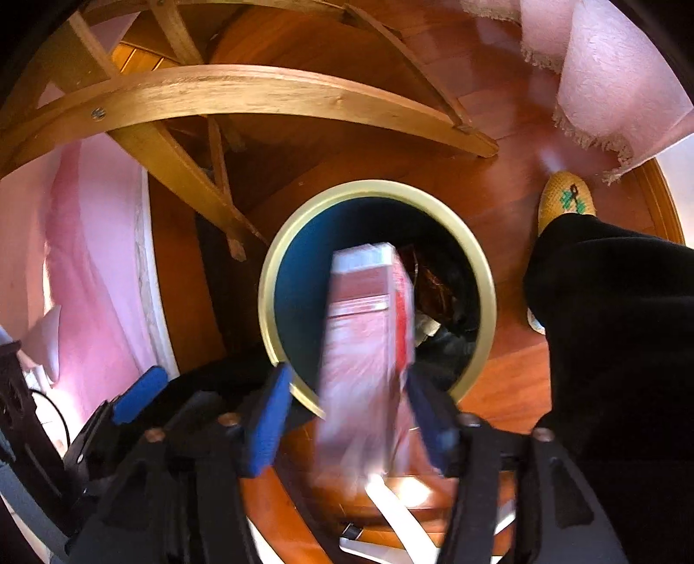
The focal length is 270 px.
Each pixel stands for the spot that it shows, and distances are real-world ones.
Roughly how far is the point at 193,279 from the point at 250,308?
18.4 cm

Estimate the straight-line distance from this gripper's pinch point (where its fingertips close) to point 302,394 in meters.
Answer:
0.163

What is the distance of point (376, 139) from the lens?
45.6 cm

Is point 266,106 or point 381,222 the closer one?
point 266,106

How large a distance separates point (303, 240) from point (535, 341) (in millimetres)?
401

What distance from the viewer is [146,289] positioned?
35.6 cm

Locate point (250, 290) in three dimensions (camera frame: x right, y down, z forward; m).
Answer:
(-0.239, -0.018, 0.620)

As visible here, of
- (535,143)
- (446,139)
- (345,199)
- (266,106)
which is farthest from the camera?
(535,143)

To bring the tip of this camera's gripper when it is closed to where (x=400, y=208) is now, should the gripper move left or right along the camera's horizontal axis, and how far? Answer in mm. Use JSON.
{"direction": "right", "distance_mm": 51}

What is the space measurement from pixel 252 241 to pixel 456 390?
41.7 cm

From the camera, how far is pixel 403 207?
23.9cm

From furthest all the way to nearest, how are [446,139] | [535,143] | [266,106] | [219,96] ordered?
[535,143] → [446,139] → [266,106] → [219,96]

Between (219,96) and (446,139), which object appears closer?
(219,96)

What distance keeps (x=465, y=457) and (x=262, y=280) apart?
10.34 inches

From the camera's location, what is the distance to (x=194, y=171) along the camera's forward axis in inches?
8.63

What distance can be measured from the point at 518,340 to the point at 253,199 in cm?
65.4

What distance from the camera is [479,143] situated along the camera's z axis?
30.7cm

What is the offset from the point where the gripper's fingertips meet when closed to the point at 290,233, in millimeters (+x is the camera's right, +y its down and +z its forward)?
(-60, -103, 134)

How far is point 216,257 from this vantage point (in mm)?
544

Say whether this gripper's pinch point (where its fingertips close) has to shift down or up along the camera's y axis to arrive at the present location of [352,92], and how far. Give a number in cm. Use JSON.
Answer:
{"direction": "up", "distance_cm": 20.6}

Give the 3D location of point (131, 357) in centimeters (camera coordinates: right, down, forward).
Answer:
(-33.2, 9.1, 29.8)

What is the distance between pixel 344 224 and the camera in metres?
0.297

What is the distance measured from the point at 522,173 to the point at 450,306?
27.7cm

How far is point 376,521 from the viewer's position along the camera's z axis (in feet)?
1.782

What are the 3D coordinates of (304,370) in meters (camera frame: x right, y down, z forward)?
(-0.051, 0.083, 0.296)

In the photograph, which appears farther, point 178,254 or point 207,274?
point 207,274

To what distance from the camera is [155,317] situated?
0.360m
